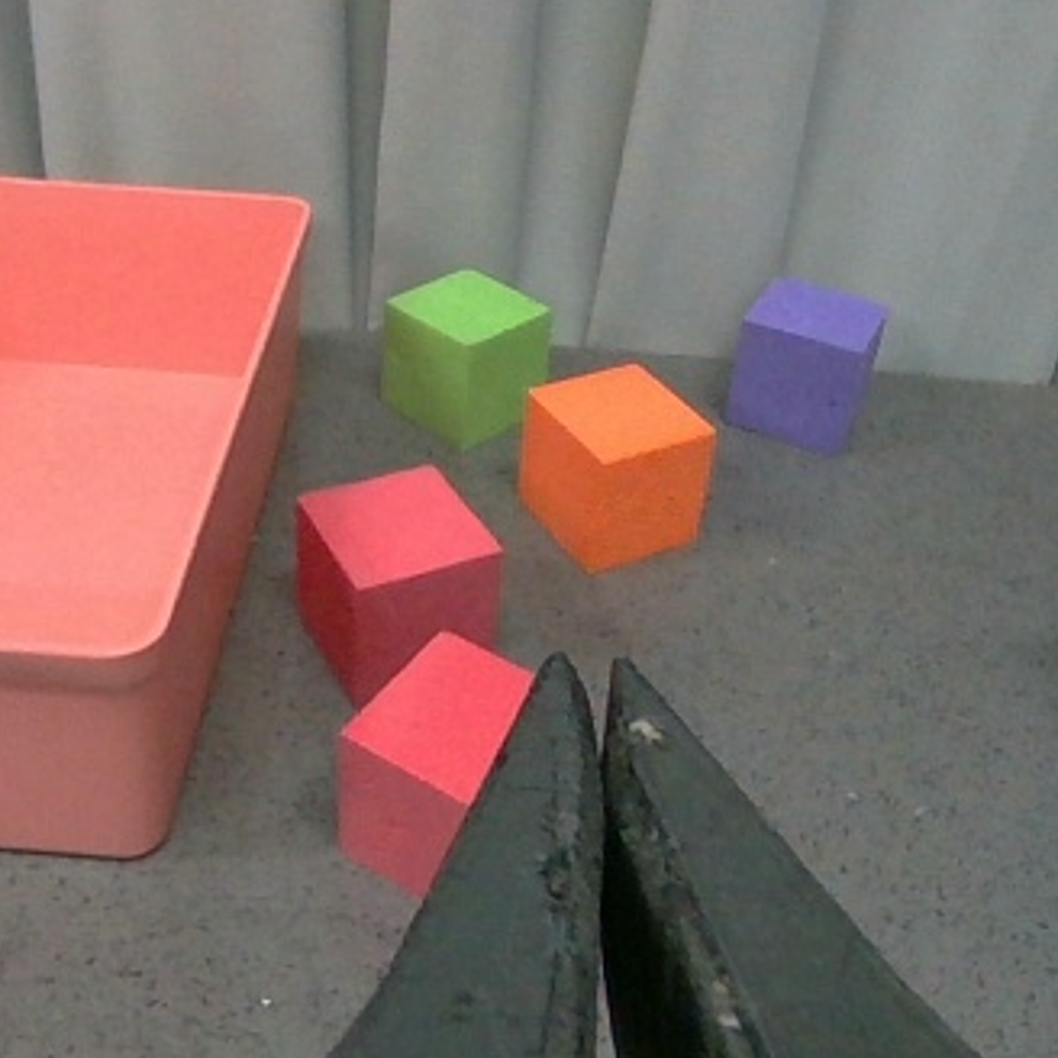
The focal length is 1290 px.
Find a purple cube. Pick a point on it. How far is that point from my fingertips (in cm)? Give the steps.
Where the fingertips would meet: pixel (583, 698), depth ≈ 10.2 cm
Purple cube: pixel (811, 340), depth ≈ 63.0 cm
Forward = object depth − fingertip depth = 63.0 − 10.2 = 52.8 cm
Right of the fingertips ≈ 16.5 cm
Down from the fingertips ≈ -7.9 cm
Distance = √(forward² + right² + down²) = √(52.8² + 16.5² + (-7.9)²) = 55.9 cm
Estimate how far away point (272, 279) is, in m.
0.651
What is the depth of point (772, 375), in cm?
65.2
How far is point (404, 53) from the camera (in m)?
0.637
